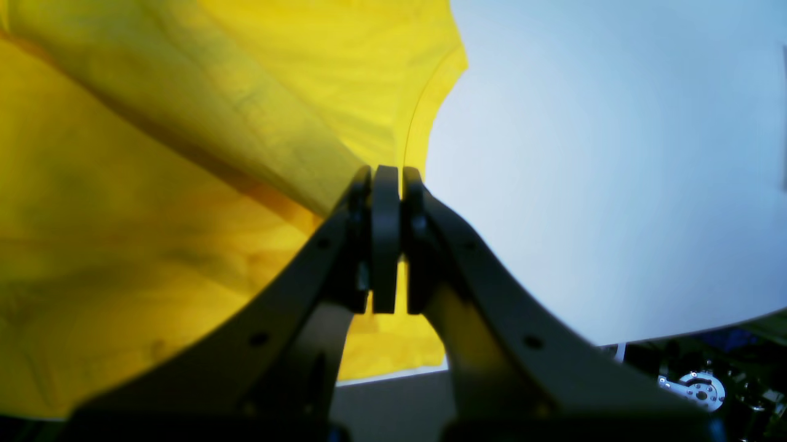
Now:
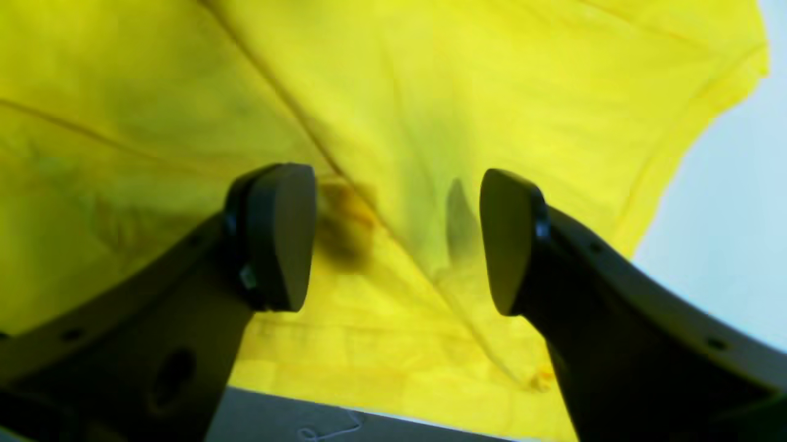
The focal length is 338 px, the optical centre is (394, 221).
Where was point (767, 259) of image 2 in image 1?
[523, 189]
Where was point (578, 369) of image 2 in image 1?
on the gripper
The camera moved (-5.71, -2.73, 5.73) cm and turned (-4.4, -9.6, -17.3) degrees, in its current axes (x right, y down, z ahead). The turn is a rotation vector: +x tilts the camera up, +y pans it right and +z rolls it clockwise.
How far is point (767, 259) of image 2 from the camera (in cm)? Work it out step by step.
Match in image 1: (523, 189)
Lens distortion: small
With the camera's turn undone = (523, 189) rotated by (4.4, 9.6, 17.3) degrees = (602, 212)
Parallax in x = 602 - 767 = -165 px
Pixels from centre = 602 - 394 = 208 px
Depth = (focal length × move right - pixels from centre × move ahead) / parallax = (338 × (-5.71) - 208 × 5.73) / (-165) = (-1929.98 - 1191.84) / (-165) = -3121.82 / (-165) = 18.9 cm
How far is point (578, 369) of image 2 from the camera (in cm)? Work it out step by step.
Match in image 1: it moves with the camera, so can't triangulate
Depth by eye ≈ 7.3 cm
